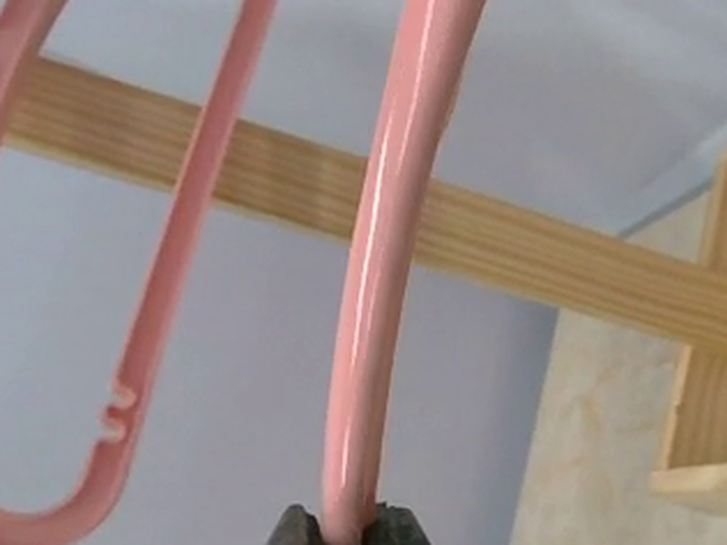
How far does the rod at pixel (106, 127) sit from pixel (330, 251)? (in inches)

17.9 in

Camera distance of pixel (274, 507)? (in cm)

87.1 cm

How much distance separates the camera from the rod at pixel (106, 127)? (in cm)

51.7 cm

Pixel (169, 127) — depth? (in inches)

20.6 in

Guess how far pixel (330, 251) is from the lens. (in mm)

958 mm

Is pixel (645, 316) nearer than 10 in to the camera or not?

no

